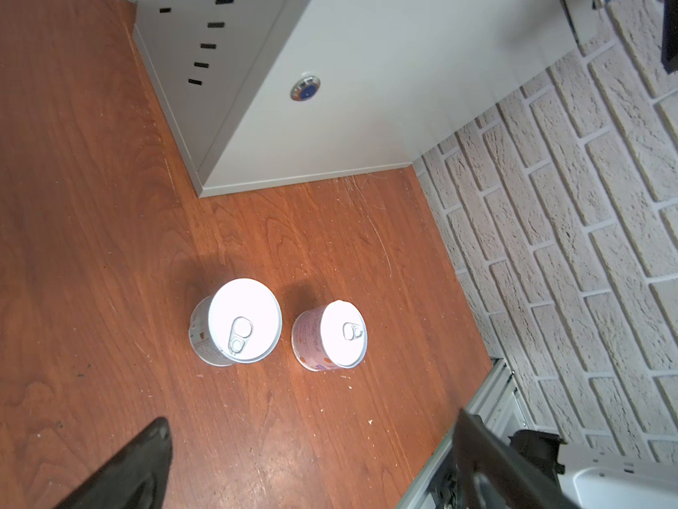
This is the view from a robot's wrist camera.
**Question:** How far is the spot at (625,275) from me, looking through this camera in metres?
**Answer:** 0.577 metres

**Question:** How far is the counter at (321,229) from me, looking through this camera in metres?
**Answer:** 0.462 metres

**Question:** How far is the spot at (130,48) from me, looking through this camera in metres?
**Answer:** 0.337 metres

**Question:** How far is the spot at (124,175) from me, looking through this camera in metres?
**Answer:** 0.286 metres

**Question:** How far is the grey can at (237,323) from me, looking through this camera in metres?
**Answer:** 0.260 metres

